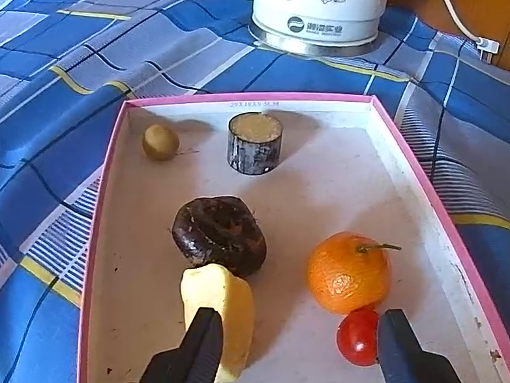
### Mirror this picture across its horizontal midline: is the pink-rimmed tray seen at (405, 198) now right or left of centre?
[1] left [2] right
2

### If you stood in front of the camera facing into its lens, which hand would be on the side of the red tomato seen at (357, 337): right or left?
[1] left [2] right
1

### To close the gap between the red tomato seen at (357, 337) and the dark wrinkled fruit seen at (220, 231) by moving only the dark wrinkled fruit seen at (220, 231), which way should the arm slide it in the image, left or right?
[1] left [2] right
2

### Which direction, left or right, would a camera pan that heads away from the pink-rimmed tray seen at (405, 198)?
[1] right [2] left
2

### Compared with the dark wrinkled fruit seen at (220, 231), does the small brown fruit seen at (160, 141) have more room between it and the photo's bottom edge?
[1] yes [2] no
1

